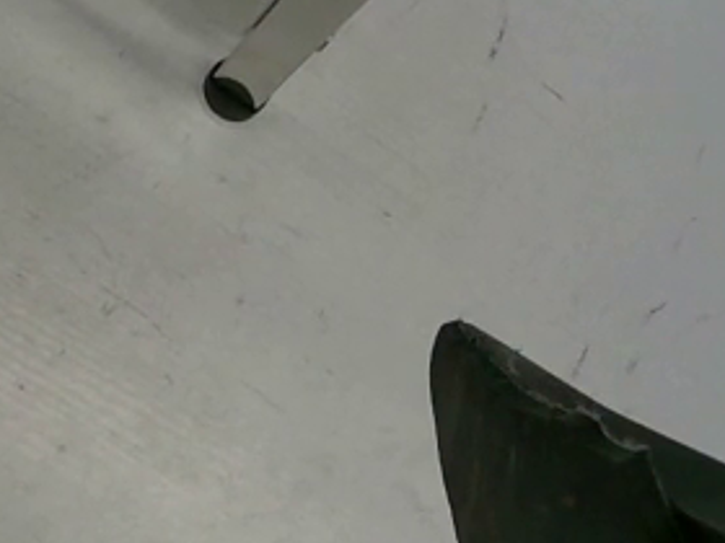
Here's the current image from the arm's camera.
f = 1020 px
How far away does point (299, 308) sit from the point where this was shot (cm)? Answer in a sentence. From where the picture was taken, point (299, 308) is about 36.8 centimeters away.
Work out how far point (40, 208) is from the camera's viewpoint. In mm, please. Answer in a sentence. The camera is separated from point (40, 208) by 332 millimeters.
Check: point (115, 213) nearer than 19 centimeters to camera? no
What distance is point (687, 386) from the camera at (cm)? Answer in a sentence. Seen from the camera, point (687, 386) lies at a depth of 43.8 centimeters.
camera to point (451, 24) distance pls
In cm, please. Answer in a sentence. Point (451, 24) has a depth from the camera of 42.3 centimeters.
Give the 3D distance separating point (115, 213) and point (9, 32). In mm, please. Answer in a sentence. Point (115, 213) and point (9, 32) sit about 74 millimeters from each other.
